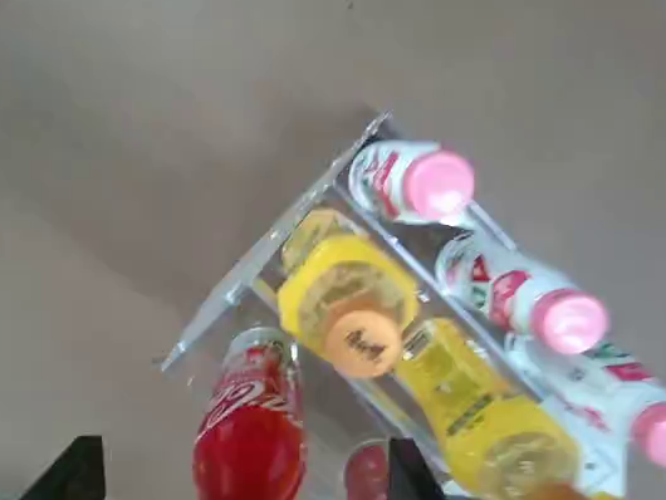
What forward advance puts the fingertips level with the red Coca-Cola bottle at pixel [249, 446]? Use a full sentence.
Depth-wise, along the approach, the red Coca-Cola bottle at pixel [249, 446] lies in front of the fingers by 0.010 m.
